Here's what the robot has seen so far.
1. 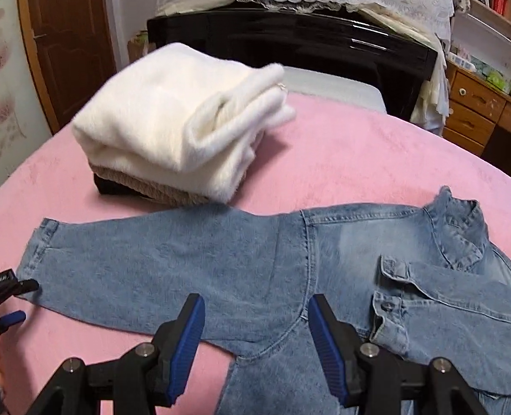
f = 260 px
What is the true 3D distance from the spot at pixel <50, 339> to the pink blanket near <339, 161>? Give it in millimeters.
552 mm
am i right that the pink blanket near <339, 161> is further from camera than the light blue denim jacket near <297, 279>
yes
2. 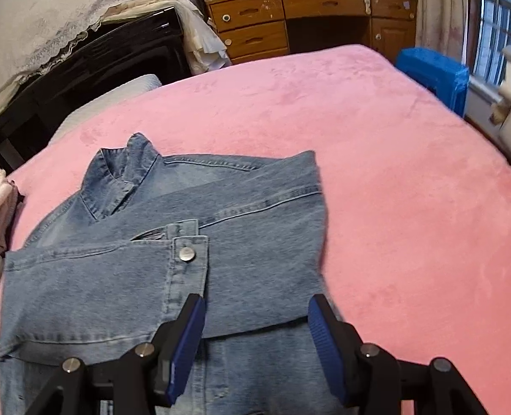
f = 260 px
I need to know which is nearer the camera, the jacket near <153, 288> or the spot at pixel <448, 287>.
the spot at pixel <448, 287>
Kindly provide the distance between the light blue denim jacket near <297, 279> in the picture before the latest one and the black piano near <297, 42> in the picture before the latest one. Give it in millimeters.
1168 mm
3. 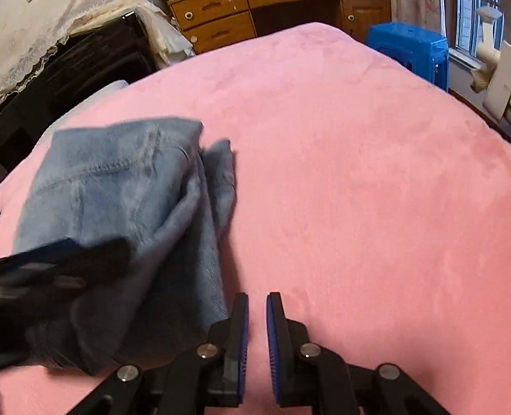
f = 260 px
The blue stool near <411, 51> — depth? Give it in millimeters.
675 mm
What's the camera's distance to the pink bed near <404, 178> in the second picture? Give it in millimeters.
289 mm
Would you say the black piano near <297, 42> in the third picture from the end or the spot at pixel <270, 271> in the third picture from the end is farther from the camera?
the black piano near <297, 42> in the third picture from the end
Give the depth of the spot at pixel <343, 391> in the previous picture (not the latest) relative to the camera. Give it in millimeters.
59 mm
